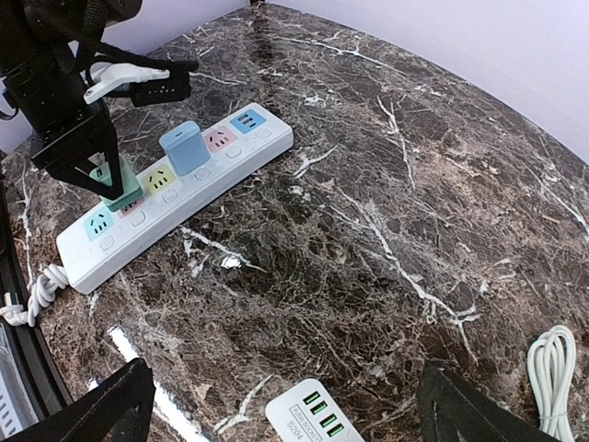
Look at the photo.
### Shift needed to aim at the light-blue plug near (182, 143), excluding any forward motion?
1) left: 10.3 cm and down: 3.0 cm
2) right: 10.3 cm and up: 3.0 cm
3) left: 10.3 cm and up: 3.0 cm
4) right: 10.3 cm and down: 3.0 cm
3)

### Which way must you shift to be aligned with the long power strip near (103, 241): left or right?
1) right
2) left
2)

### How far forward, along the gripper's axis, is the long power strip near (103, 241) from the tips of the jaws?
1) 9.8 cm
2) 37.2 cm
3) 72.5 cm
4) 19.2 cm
4)

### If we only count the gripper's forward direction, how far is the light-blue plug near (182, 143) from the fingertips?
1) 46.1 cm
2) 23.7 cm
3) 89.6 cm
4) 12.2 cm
2)

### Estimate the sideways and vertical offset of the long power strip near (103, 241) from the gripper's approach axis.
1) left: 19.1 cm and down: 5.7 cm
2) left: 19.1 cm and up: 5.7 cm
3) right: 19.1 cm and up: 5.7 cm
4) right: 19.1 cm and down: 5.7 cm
1)

